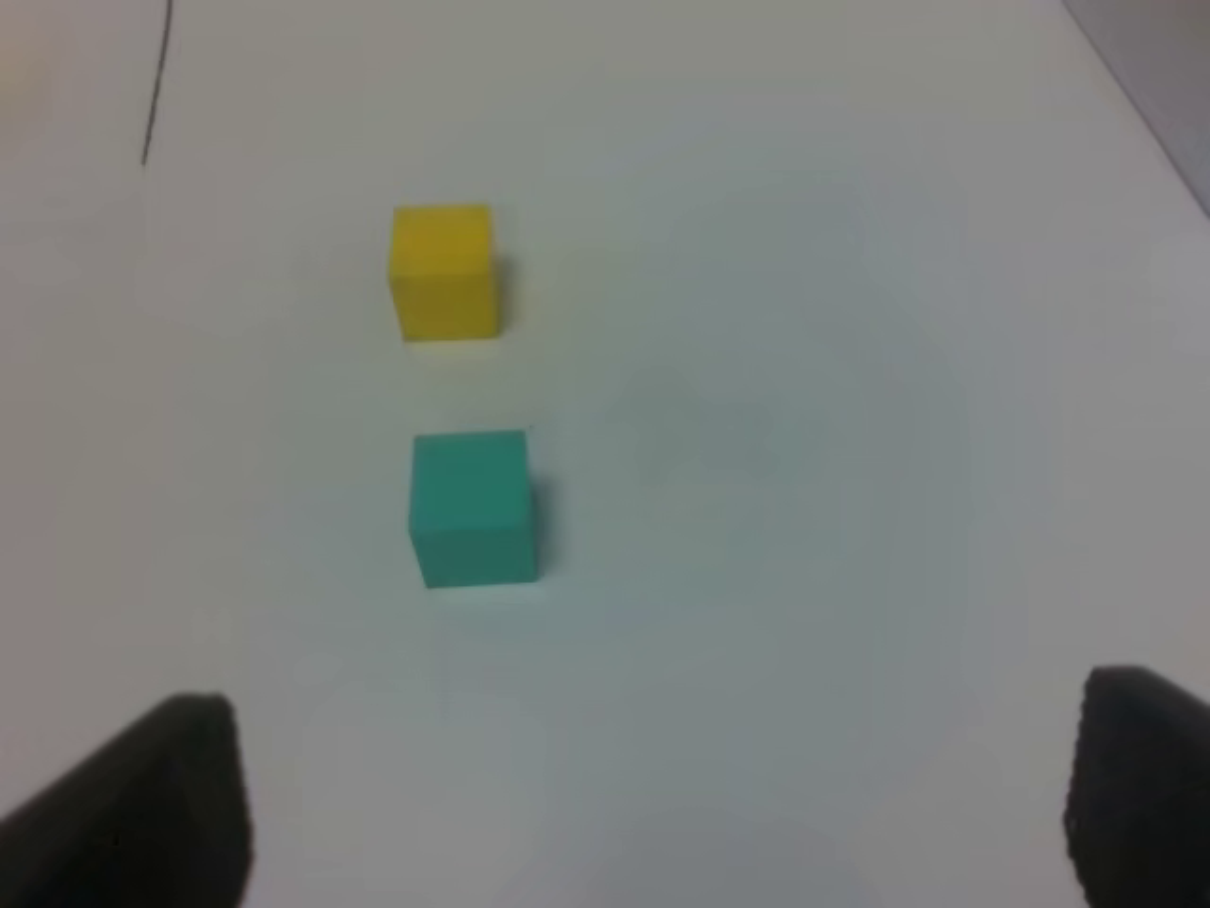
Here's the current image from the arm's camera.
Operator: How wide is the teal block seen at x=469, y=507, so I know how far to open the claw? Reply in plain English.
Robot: Just about 0.041 meters.
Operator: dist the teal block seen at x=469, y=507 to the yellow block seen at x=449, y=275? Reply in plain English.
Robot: Somewhere around 0.117 meters.
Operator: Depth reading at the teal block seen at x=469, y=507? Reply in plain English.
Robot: Depth: 0.373 meters.
